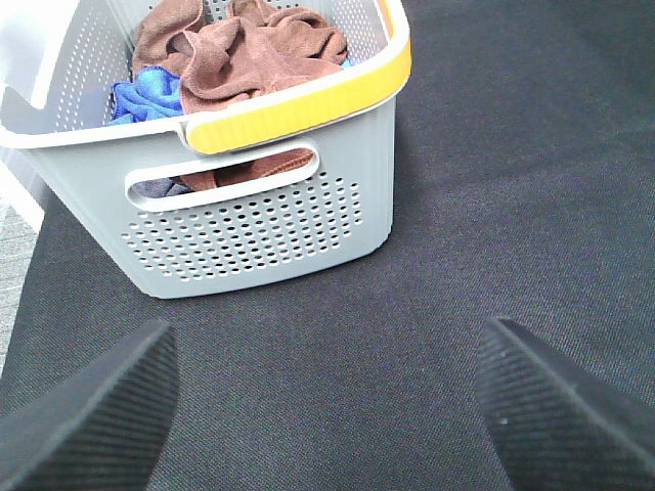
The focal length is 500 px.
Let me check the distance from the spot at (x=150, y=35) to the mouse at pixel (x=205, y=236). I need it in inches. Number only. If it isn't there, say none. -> none
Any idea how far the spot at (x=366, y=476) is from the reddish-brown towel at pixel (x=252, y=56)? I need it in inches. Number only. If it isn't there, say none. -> 15.1
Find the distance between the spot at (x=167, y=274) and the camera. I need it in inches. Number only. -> 15.6
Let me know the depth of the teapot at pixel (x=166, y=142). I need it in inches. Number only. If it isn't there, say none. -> none
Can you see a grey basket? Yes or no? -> yes
